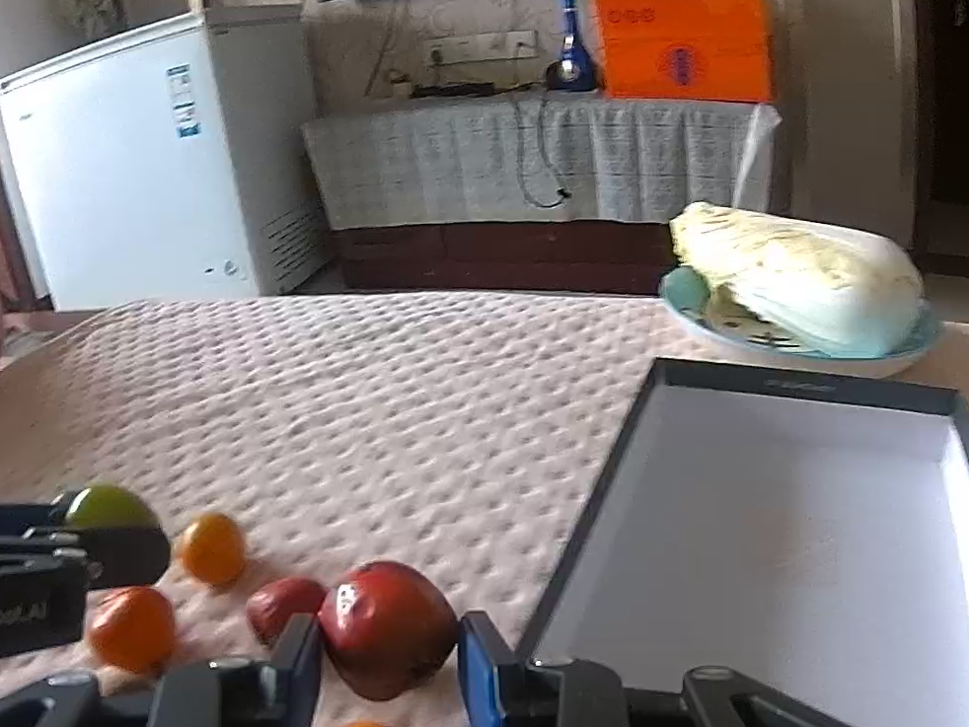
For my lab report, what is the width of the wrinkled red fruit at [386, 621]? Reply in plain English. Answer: From the image, the width of the wrinkled red fruit at [386, 621] is estimated at 25 millimeters.
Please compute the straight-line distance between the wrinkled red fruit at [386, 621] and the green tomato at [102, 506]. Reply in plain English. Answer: As the crow flies, the wrinkled red fruit at [386, 621] to the green tomato at [102, 506] is 130 millimeters.
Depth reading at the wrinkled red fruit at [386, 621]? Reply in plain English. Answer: The depth of the wrinkled red fruit at [386, 621] is 138 millimeters.
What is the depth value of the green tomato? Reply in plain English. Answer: The green tomato has a depth from the camera of 228 millimeters.
